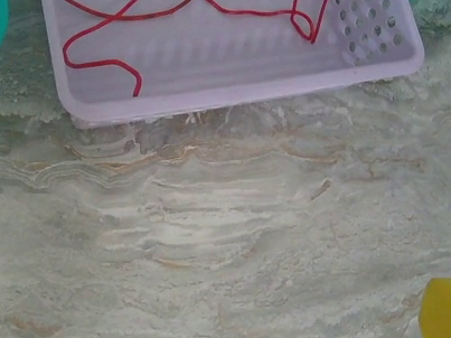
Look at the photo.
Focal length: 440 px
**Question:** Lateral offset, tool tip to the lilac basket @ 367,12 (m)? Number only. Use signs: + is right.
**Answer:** 0.133

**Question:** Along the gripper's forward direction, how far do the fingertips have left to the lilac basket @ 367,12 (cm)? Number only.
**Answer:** 29.0

